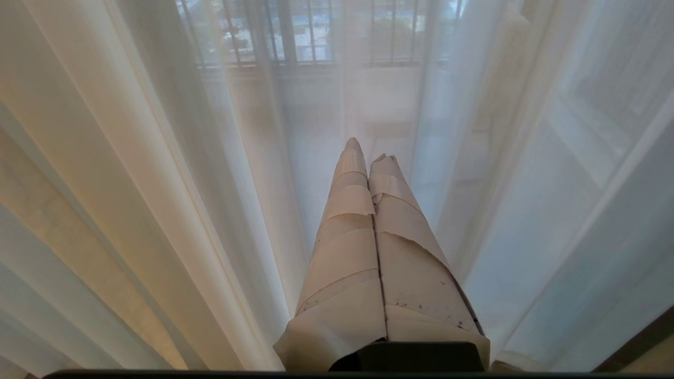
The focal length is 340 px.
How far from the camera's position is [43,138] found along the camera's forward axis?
46.6cm

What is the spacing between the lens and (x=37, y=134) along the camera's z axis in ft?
1.508

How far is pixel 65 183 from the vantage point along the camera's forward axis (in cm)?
51.8

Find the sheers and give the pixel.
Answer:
(158,158)
